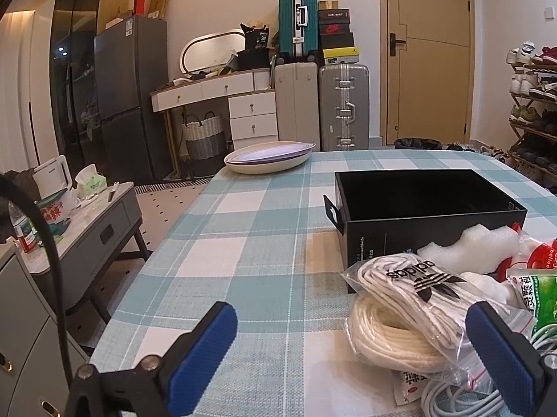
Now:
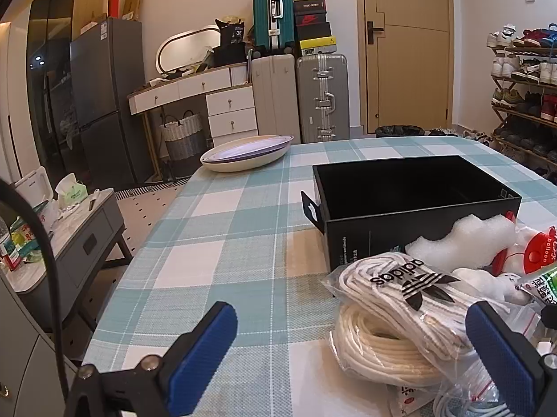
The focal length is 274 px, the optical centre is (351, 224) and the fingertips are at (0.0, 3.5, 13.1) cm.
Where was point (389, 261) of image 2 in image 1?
[403, 260]
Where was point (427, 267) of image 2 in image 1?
[437, 268]
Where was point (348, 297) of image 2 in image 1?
[364, 289]
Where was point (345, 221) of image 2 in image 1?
[364, 222]
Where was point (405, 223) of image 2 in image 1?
[418, 228]
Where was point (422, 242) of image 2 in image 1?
[433, 247]
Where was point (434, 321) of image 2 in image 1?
[441, 312]
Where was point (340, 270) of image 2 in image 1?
[358, 265]
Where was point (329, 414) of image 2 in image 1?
[337, 397]
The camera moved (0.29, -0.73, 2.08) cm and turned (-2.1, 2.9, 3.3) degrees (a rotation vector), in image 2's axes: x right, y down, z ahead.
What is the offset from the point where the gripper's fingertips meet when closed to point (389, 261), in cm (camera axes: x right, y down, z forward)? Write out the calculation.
In image 1: (403, 260)
Lens distortion: small
With the camera's turn undone = (403, 260) rotated by (2.1, -2.9, -3.3) degrees = (390, 247)
Shift in y = 247 - 261 = -14 px
Pixels from centre = 247 - 224 = 23 px
Depth = (focal length * move down - pixels from centre * move ahead) / shift = (274 * (-0.73) - 23 * 2.08) / (-14) = (-200.02 - 47.84) / (-14) = -247.86 / (-14) = 17.7 cm
Right of the camera = (x - centre x) * depth / focal length = (389 - 351) * 17.7 / 274 = 2.5 cm
Down from the camera = (y - centre y) * depth / focal length = (261 - 224) * 17.7 / 274 = 2.4 cm
From the fingertips = (right, down, depth) - fingertips = (2.5, 2.4, 17.7) - (0.0, 3.5, 13.1) = (2.5, -1.1, 4.6) cm
Would closing now pinch that exact spot? no
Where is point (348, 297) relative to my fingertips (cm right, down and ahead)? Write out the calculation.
In image 1: (364, 289)
Lens distortion: small
With the camera's turn undone = (364, 289) rotated by (2.1, -2.9, -3.3) degrees = (353, 278)
Shift in y = 278 - 297 = -19 px
Pixels from centre = 278 - 224 = 54 px
Depth = (focal length * move down - pixels from centre * move ahead) / shift = (274 * (-0.73) - 54 * 2.08) / (-19) = (-200.02 - 112.32) / (-19) = -312.34 / (-19) = 16.4 cm
Right of the camera = (x - centre x) * depth / focal length = (348 - 351) * 16.4 / 274 = -0.2 cm
Down from the camera = (y - centre y) * depth / focal length = (297 - 224) * 16.4 / 274 = 4.4 cm
From the fingertips = (right, down, depth) - fingertips = (-0.2, 4.4, 16.4) - (0.0, 3.5, 13.1) = (-0.2, 0.9, 3.3) cm
Would closing now pinch that exact spot? no
